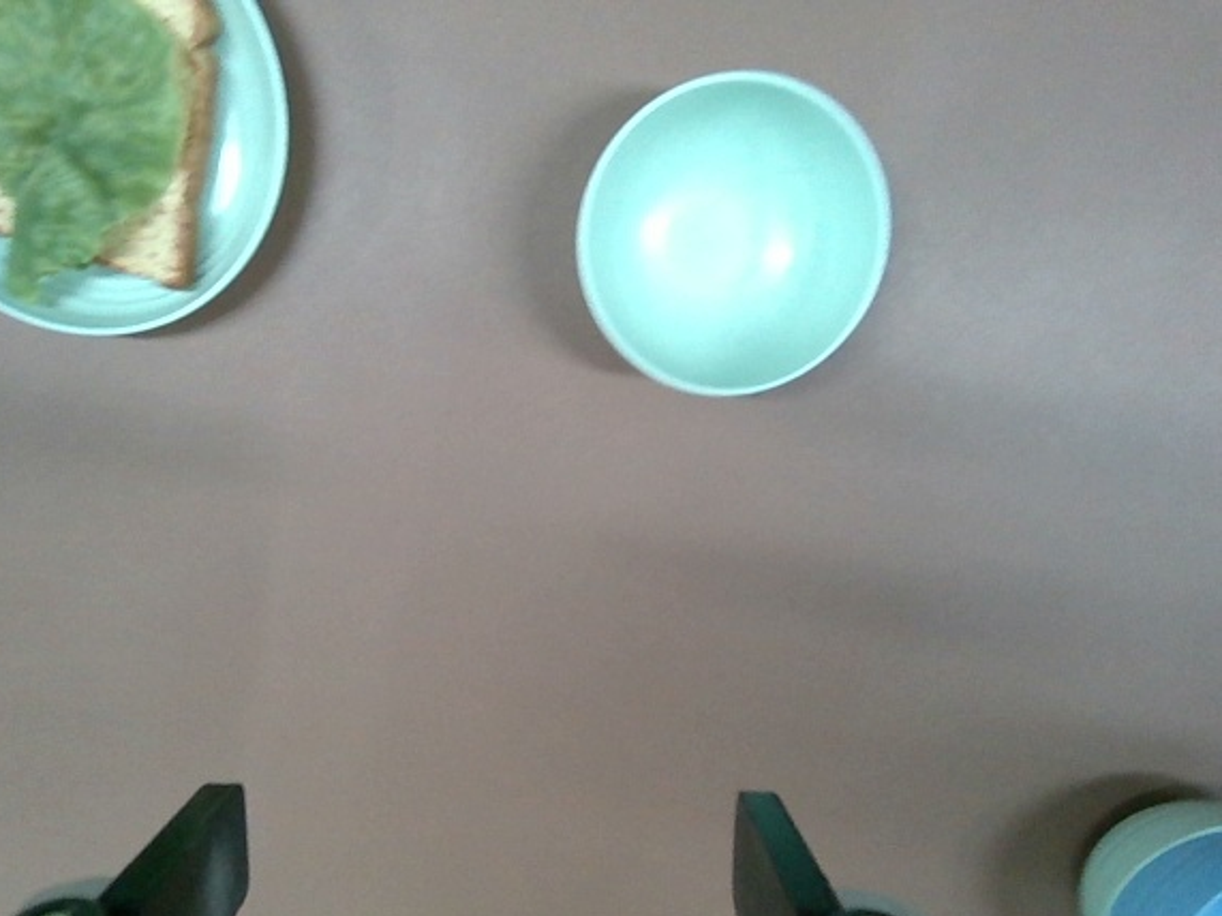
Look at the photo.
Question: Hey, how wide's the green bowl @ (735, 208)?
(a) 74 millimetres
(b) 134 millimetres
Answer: b

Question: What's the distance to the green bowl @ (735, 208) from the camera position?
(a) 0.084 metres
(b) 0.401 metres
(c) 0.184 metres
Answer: b

